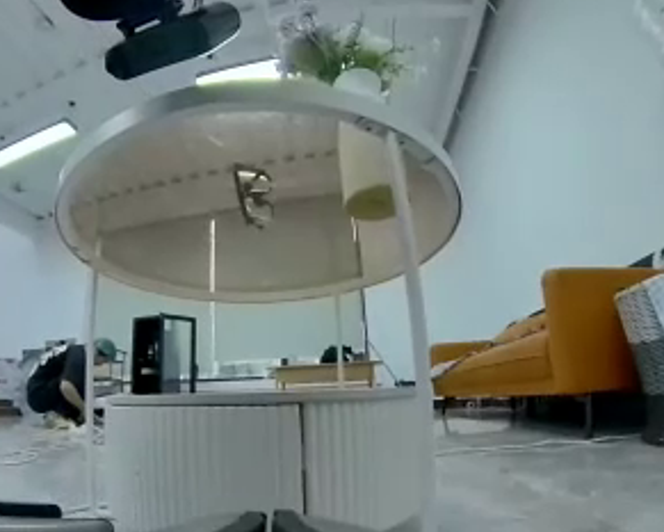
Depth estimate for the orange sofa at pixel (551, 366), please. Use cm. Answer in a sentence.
From where the picture was taken, the orange sofa at pixel (551, 366) is about 100.9 centimetres away.
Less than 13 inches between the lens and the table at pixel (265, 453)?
yes
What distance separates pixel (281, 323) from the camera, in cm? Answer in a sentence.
Looking through the camera, pixel (281, 323) is about 359.3 centimetres away.
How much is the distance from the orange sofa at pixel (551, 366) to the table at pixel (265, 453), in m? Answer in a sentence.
distance from the orange sofa at pixel (551, 366) to the table at pixel (265, 453) is roughly 1.079 metres
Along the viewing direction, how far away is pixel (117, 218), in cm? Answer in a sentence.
Along the camera's viewing axis, pixel (117, 218) is 41.3 centimetres out.
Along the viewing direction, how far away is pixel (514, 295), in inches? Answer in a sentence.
From where the picture was taken, pixel (514, 295) is about 97.2 inches away.
